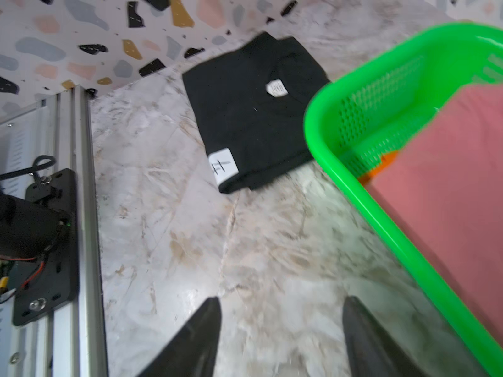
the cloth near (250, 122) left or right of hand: left
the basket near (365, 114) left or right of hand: right
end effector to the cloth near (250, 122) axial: 28 cm
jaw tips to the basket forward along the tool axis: 23 cm
